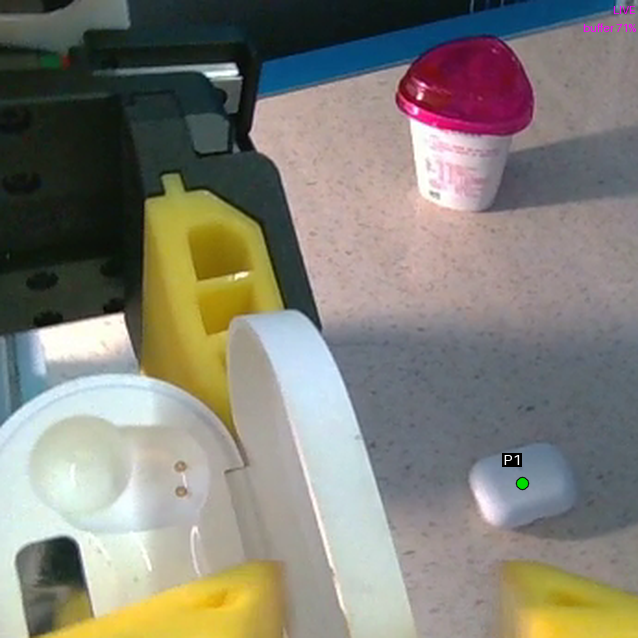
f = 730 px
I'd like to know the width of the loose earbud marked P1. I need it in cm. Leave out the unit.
4.2
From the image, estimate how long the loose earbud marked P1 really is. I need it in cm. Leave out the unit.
6.0
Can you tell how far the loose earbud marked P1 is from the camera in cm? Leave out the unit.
41.8
